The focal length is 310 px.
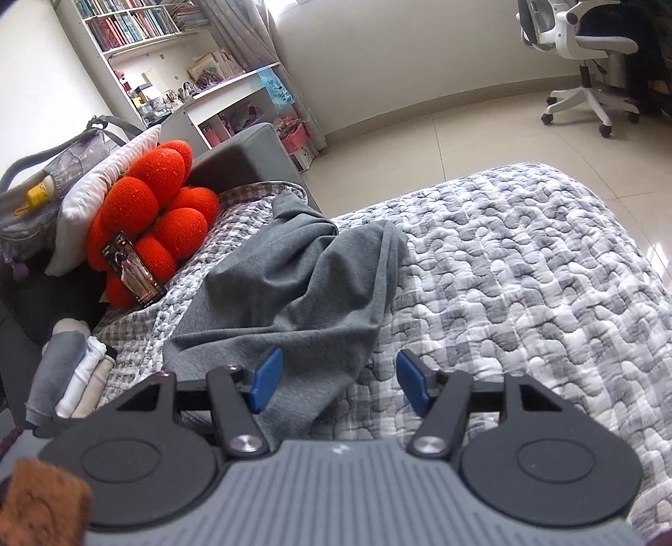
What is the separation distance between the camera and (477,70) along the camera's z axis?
1.508m

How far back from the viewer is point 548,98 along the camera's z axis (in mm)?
1231

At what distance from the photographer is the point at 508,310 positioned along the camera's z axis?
20.4 centimetres

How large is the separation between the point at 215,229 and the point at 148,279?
0.642 ft

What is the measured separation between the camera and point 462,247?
269mm

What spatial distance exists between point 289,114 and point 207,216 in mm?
1500

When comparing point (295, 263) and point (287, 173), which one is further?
point (287, 173)

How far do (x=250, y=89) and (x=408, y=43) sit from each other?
1.010m

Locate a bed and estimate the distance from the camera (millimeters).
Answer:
(524, 269), 221 millimeters

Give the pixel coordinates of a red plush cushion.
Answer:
(155, 219)

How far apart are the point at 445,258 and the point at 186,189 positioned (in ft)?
2.207

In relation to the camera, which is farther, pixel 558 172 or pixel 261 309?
pixel 558 172

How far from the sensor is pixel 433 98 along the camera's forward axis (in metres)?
1.718

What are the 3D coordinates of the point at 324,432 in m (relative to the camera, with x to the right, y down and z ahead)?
(-0.009, 0.106, 0.198)

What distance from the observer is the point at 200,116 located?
3.570ft

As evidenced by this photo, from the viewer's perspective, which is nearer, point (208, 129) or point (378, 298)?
point (378, 298)

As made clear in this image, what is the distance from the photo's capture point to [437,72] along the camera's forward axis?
5.206 ft

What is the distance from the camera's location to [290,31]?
5.039 ft

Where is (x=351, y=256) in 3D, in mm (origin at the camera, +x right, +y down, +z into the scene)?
(12, -19, 264)

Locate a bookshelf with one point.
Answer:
[139,25]
